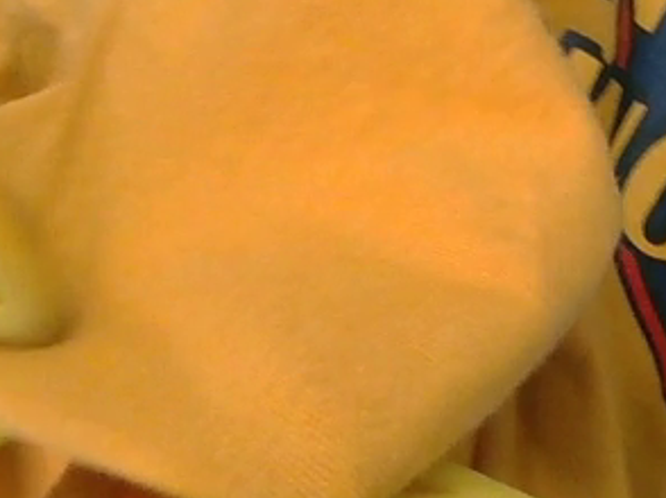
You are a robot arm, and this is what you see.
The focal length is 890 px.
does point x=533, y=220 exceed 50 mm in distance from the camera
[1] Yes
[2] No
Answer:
1
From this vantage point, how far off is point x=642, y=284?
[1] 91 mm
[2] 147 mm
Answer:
2
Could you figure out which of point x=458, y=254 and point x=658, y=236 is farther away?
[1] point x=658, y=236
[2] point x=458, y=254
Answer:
1
